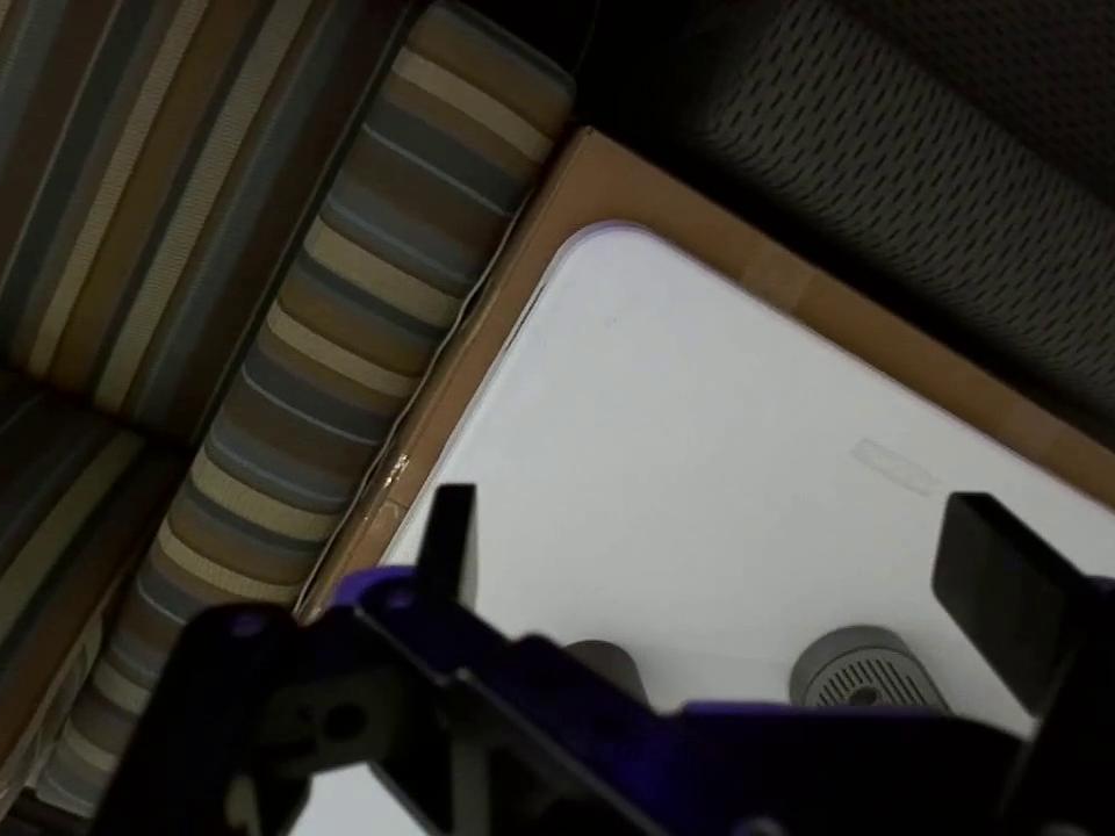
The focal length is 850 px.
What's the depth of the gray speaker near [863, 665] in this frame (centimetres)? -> 67.6
